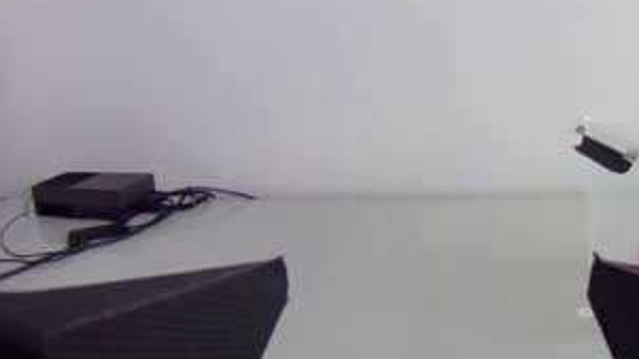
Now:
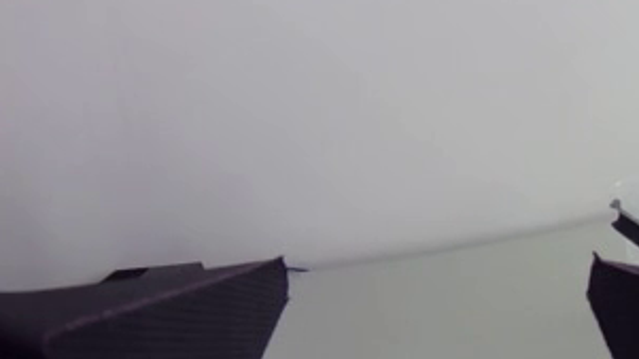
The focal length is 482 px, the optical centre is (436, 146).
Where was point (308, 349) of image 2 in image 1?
[245, 261]
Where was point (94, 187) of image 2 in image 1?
[63, 83]
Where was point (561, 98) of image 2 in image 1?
[545, 61]
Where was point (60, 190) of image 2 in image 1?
[29, 82]
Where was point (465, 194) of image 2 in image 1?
[434, 141]
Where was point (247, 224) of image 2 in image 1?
[207, 139]
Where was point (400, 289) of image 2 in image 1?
[351, 222]
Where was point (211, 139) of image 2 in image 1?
[189, 46]
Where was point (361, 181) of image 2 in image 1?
[331, 111]
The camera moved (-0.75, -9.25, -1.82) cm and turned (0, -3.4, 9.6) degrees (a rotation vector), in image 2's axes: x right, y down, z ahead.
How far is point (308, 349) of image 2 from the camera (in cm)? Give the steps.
Same point in image 1: (245, 261)
Lens distortion: too large to triangulate
Depth by eye ~ 58.7 cm
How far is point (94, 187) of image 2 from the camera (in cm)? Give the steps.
Same point in image 1: (63, 83)
Lens distortion: too large to triangulate
Depth by eye ~ 84.1 cm
